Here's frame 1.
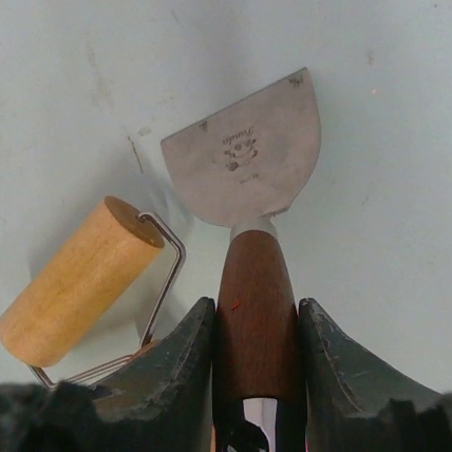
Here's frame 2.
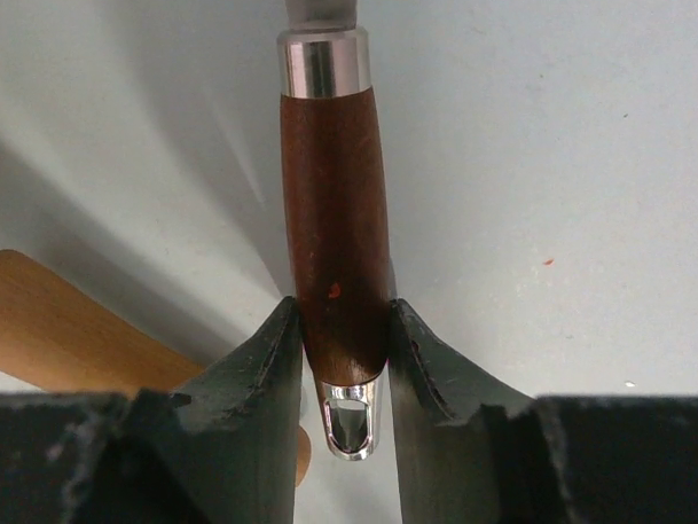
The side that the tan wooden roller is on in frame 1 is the left.
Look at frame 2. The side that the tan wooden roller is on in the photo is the left.
